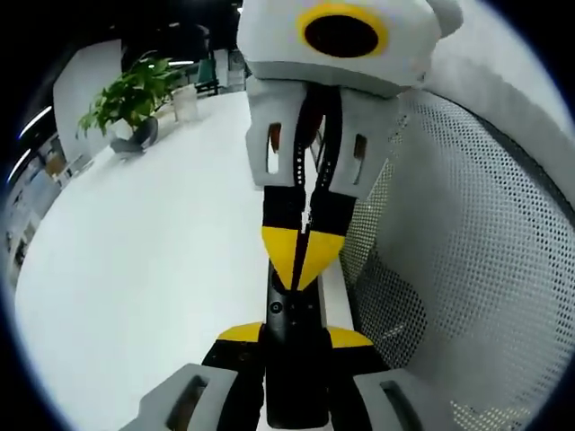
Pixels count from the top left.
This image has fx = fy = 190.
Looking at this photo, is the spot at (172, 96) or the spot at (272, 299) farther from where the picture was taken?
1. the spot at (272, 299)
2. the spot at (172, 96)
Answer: 2.
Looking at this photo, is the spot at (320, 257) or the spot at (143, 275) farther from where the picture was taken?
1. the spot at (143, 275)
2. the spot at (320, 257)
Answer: 1.
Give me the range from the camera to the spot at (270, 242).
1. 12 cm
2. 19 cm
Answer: 1.
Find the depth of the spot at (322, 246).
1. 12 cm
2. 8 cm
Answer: 1.
